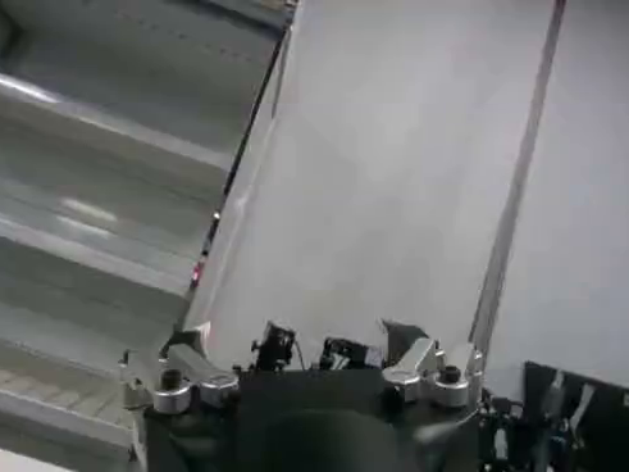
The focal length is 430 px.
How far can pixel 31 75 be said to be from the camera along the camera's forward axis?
1.406m

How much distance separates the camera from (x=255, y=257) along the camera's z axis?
1571 mm

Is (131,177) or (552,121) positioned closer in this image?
(131,177)

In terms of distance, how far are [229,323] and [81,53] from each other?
108.7 centimetres

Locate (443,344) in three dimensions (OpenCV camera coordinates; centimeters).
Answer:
(51.3, 43.3, 171.8)

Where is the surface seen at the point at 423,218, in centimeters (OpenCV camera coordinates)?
(43.6, -6.9, 174.9)

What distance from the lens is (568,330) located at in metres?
1.803

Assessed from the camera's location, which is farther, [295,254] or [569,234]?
[569,234]

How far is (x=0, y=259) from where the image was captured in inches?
49.80

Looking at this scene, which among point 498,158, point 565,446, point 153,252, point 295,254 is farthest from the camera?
point 498,158

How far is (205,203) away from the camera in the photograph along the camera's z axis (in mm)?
1439

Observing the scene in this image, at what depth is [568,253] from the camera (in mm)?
1842

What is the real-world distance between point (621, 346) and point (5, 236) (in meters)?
2.244

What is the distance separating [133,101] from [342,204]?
0.853 m

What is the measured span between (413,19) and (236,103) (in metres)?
0.912

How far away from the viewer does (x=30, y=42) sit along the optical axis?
1.416m

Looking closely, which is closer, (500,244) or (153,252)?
(153,252)

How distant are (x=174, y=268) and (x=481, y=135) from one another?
1.360 meters

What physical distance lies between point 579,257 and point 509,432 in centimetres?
95.1

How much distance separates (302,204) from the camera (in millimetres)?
1648

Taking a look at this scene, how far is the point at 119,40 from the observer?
4.320 ft

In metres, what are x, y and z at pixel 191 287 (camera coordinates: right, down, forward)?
(-0.267, 0.112, 0.901)

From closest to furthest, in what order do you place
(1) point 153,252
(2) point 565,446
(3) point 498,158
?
(2) point 565,446, (1) point 153,252, (3) point 498,158
